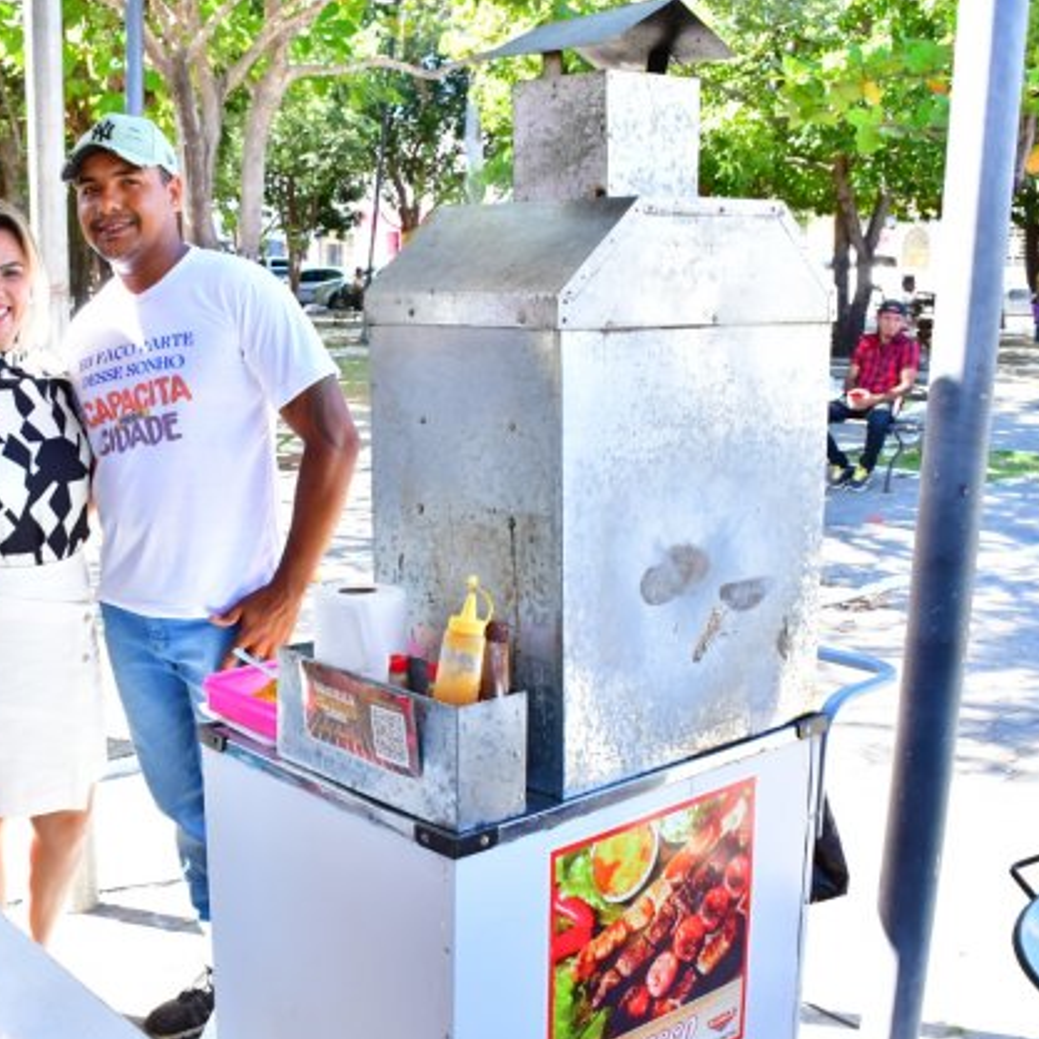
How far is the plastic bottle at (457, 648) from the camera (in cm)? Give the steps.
Endpoints: (478, 578), (451, 705)
True size ≈ 18.9 cm
Apparent size = √((478 - 451)² + (705 - 578)²) = 130 px
Focal length ≈ 1500 px
Distance from the camera = focal length · true size / apparent size = 1500 · 18.9 / 130 = 218.1 cm
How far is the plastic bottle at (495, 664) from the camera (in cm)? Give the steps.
Endpoints: (501, 621), (497, 698)
True size ≈ 11.7 cm
Apparent size = √((501 - 497)² + (698 - 621)²) = 77 px
Distance from the camera = focal length · true size / apparent size = 1500 · 11.7 / 77 = 227.9 cm
